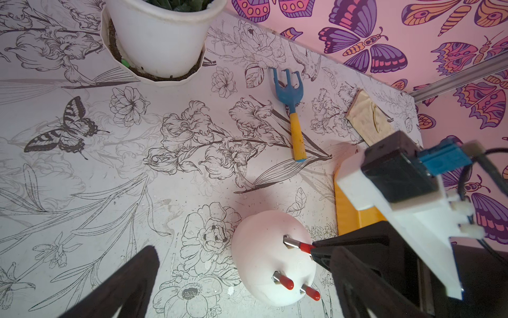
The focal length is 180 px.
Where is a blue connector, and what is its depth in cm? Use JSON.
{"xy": [445, 157], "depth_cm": 9.6}
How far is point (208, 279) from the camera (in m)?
0.283
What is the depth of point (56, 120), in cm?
24.6
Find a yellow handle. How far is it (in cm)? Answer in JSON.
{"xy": [299, 146], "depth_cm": 38.4}
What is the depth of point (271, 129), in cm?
38.9
